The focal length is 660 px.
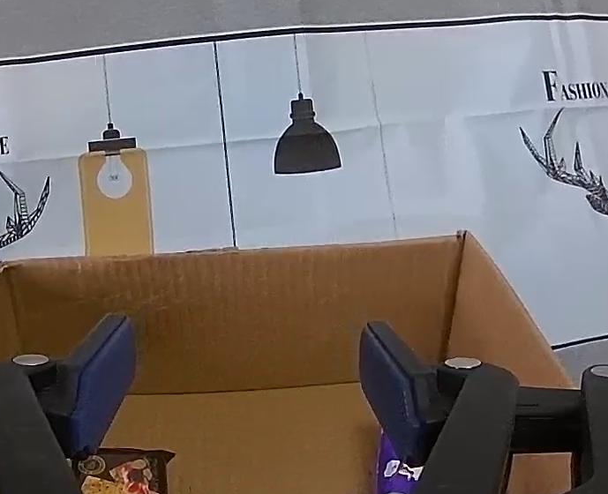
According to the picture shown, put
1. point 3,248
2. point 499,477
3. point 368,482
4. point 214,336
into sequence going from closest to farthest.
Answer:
point 499,477
point 368,482
point 214,336
point 3,248

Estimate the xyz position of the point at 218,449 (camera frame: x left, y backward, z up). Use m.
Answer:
(0.048, -0.368, -0.118)

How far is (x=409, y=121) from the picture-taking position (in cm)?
57.2

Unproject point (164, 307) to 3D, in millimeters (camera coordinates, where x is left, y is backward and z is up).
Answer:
(80, -374, -35)

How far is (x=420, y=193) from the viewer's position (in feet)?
1.87

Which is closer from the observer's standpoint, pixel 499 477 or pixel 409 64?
pixel 499 477

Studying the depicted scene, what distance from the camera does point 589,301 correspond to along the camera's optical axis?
0.53m

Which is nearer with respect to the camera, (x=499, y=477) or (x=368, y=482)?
(x=499, y=477)

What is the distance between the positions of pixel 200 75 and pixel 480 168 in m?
0.26

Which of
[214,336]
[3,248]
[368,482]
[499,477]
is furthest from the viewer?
[3,248]

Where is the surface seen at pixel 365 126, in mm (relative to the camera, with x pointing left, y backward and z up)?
(-55, -569, 104)

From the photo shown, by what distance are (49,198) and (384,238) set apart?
0.29m

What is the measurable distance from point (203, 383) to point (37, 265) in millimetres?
127

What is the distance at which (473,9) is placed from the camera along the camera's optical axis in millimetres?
576

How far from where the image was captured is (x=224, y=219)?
0.56 meters

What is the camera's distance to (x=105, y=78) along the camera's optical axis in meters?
0.54

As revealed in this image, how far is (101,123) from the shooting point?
54.5cm

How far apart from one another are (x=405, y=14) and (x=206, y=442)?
406 mm

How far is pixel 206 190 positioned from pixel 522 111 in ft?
0.98

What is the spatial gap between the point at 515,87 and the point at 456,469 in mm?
568

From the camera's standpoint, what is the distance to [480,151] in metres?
0.57

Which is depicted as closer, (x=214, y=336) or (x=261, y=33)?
(x=214, y=336)

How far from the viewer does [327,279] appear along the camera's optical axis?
37.5 cm
